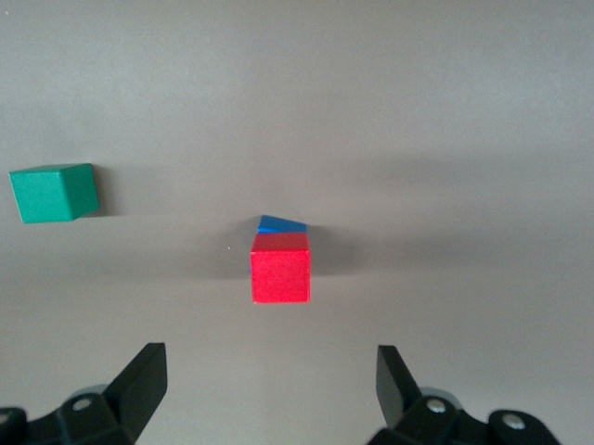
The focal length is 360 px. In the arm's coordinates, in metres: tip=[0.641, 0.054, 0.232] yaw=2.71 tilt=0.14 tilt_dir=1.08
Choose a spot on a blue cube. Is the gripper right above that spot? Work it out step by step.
Blue cube: pixel (279, 222)
Where the gripper would land: (285, 254)
Error right in the image ≈ -0.009 m
Error up in the image ≈ 0.007 m
Image right, in the arm's axes = (cos(yaw), sin(yaw)) = (cos(2.71), sin(2.71)) = (-0.908, 0.418)
Image up, in the arm's axes = (-sin(yaw), cos(yaw)) = (-0.418, -0.908)
Move = error right * image right + error up * image up = -0.009 * (-0.908, 0.418) + 0.007 * (-0.418, -0.908) = (0.005, -0.010) m
Goal = tip + move = (0.641, 0.054) + (0.005, -0.010) = (0.646, 0.044) m
Length of the move = sqrt(0.005^2 + (-0.010)^2) = 0.011 m
Lined up (within 0.02 m)? 0.011 < 0.02, so yes
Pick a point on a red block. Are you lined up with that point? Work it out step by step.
Red block: pixel (279, 267)
Where the gripper would land: (285, 254)
Error right in the image ≈ -0.005 m
Error up in the image ≈ -0.011 m
Image right, in the arm's axes = (cos(yaw), sin(yaw)) = (cos(2.71), sin(2.71)) = (-0.908, 0.418)
Image up, in the arm's axes = (-sin(yaw), cos(yaw)) = (-0.418, -0.908)
Move = error right * image right + error up * image up = -0.005 * (-0.908, 0.418) + (-0.011) * (-0.418, -0.908) = (0.009, 0.008) m
Goal = tip + move = (0.641, 0.054) + (0.009, 0.008) = (0.650, 0.062) m
Length of the move = sqrt(0.009^2 + 0.008^2) = 0.012 m
Lined up (within 0.02 m)? 0.012 < 0.02, so yes
